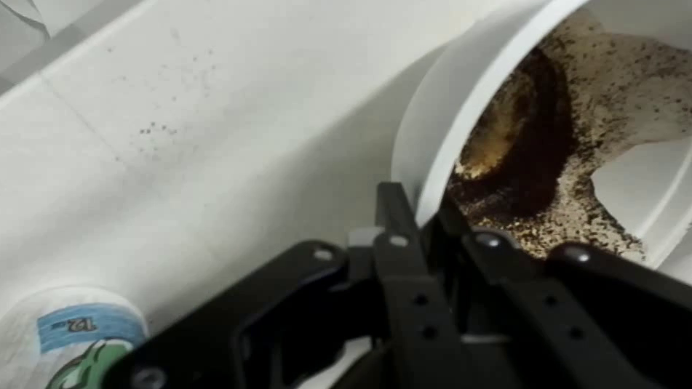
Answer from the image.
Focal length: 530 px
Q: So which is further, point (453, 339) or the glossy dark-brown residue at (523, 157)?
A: The glossy dark-brown residue at (523, 157)
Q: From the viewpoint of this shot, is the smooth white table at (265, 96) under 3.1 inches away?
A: Nope
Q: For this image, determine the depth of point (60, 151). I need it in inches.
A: 7.1 inches
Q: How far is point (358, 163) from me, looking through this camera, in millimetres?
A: 222 millimetres
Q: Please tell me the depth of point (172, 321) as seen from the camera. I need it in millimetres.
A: 238 millimetres
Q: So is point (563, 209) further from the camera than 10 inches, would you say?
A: Nope
